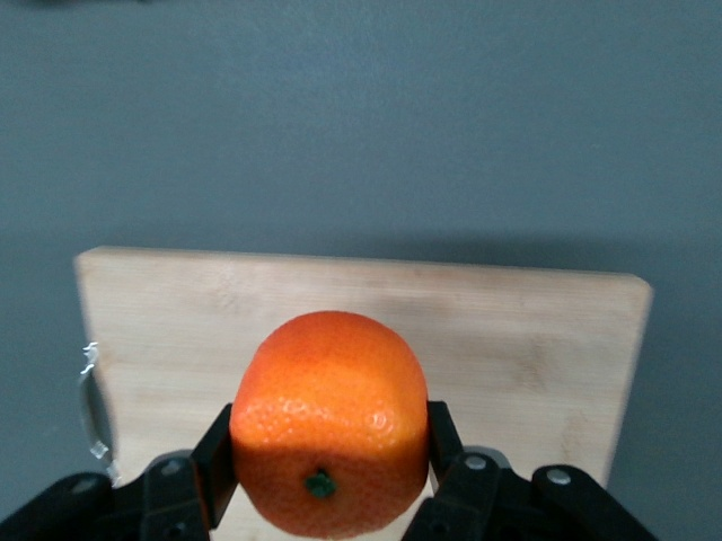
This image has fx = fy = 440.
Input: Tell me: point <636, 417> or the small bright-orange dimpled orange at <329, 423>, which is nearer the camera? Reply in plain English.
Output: In this photo, of point <636, 417> and the small bright-orange dimpled orange at <329, 423>, the one closer to the camera is the small bright-orange dimpled orange at <329, 423>.
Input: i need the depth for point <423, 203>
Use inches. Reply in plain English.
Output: In camera coordinates, point <423, 203> has a depth of 9.7 inches.
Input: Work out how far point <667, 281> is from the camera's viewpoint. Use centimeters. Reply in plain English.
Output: The estimated depth of point <667, 281> from the camera is 25.0 centimeters.
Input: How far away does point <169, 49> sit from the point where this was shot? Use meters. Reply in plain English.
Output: The camera sees point <169, 49> at a depth of 0.233 meters.
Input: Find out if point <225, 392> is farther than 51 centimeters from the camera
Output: no
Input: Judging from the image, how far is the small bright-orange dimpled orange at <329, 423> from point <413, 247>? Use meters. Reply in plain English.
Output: Straight-line distance, the small bright-orange dimpled orange at <329, 423> to point <413, 247>: 0.153 meters.
